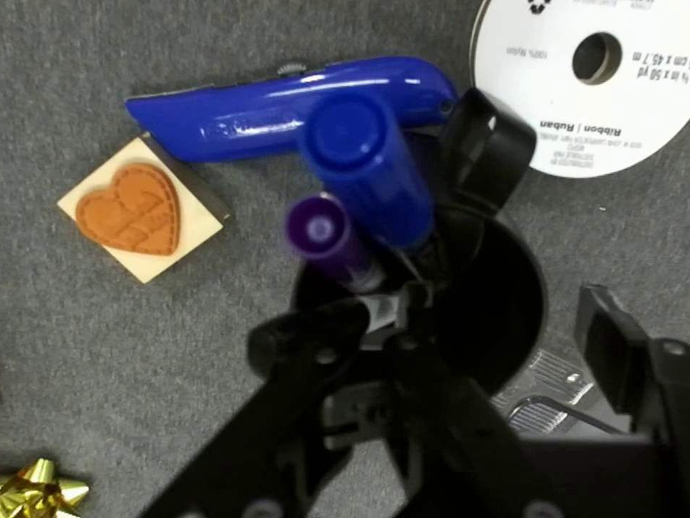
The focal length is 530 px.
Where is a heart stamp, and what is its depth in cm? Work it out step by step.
Position in the image: (126, 214)
Edge pixels: (79, 201), (179, 212)
Size in the image = sqrt((179 - 79)^2 + (212 - 201)^2) = 101 px
Physical size ≈ 4.3 cm
Distance from the camera = focal length * physical size / size in the image = 530 * 4.3 / 101 = 22.6 cm
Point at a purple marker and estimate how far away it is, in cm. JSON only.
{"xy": [325, 242], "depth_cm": 13.7}
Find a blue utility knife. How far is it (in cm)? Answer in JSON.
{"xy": [235, 121], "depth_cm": 22.5}
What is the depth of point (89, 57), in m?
0.223
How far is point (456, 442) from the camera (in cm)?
8.5
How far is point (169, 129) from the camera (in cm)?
22.5
